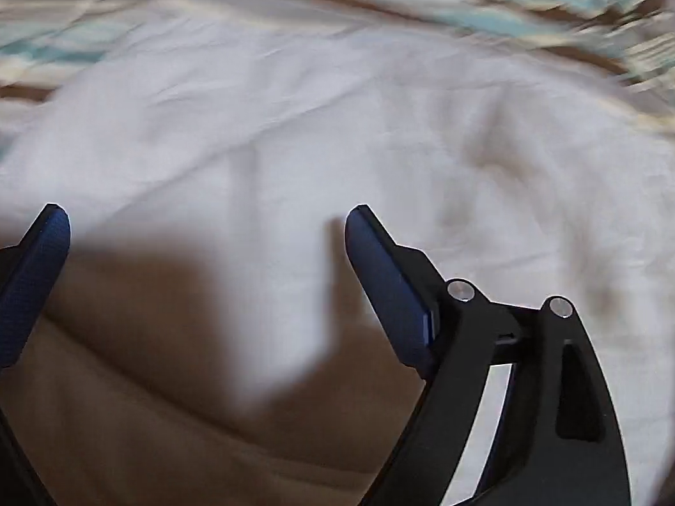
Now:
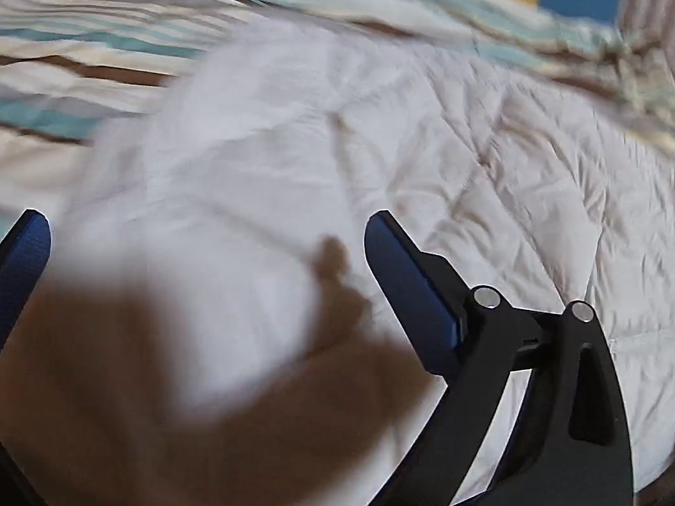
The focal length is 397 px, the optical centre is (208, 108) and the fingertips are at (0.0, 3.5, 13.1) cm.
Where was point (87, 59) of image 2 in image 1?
[3, 77]
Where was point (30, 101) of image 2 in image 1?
out of view
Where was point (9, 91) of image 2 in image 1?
out of view
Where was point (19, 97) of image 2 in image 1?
out of view
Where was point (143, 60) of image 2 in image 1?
[52, 73]
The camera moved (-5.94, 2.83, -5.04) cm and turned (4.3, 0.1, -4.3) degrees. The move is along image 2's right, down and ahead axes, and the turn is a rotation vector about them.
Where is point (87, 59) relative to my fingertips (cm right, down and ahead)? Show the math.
Same point in image 1: (3, 77)
Lens distortion: too large to triangulate
Estimated depth ≈ 36.1 cm
Right of the camera ≈ -11.5 cm
Down from the camera ≈ -4.6 cm
Offset = (right, down, depth) − fingertips = (-11.5, -4.6, 36.1) − (0.0, 3.5, 13.1) = (-11.5, -8.1, 23.0) cm
Between the fingers? no
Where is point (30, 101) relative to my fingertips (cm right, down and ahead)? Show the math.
Same point in image 1: out of view, so can't triangulate
Estimated depth ≈ 31.1 cm
Right of the camera ≈ -15.0 cm
Down from the camera ≈ -0.6 cm
Offset = (right, down, depth) − fingertips = (-15.0, -0.6, 31.1) − (0.0, 3.5, 13.1) = (-15.0, -4.1, 18.0) cm
Between the fingers? no
